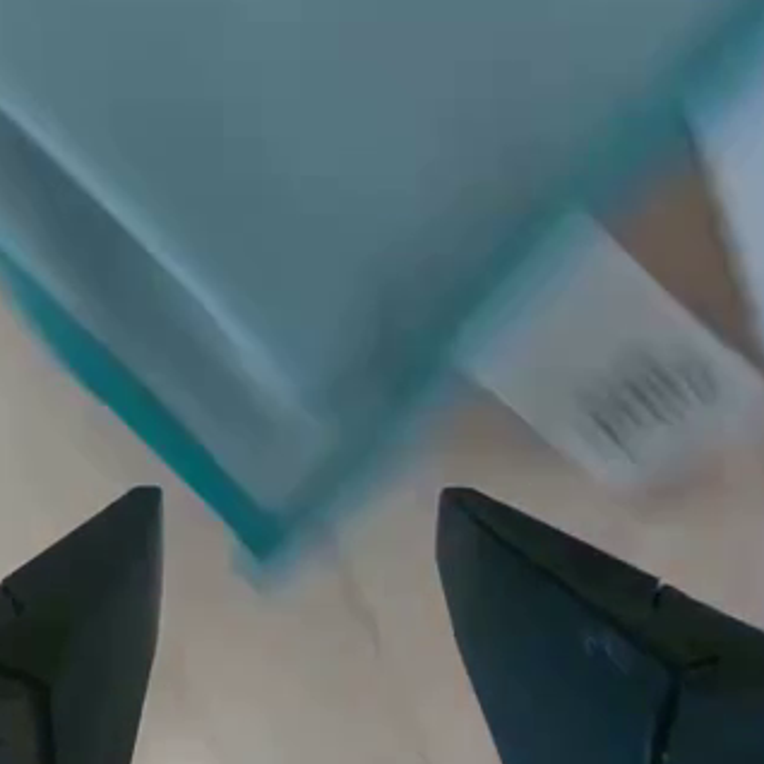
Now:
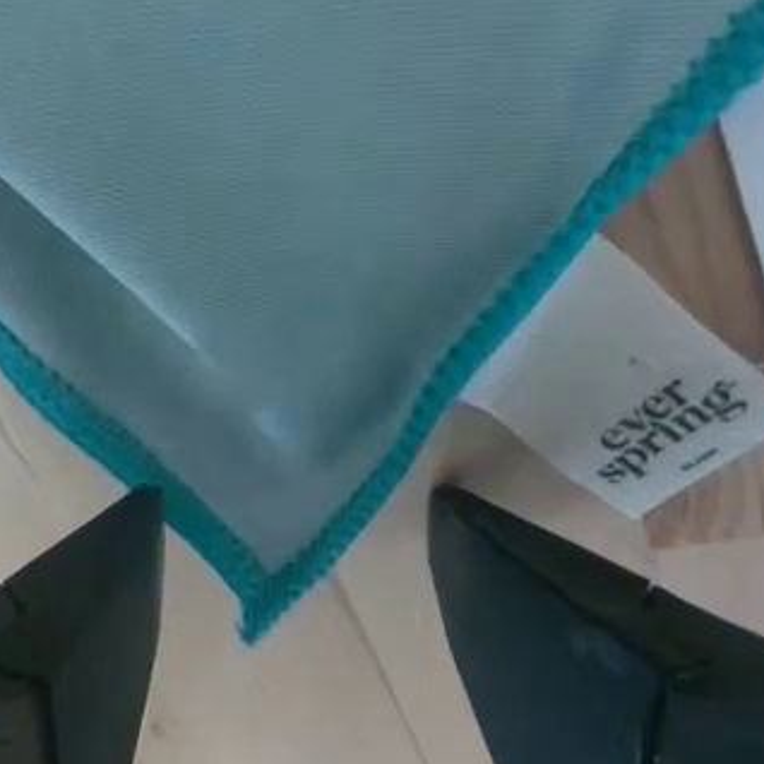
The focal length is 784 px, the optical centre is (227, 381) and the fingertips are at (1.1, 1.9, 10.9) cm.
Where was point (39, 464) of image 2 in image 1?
[66, 414]
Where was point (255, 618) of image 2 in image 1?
[259, 564]
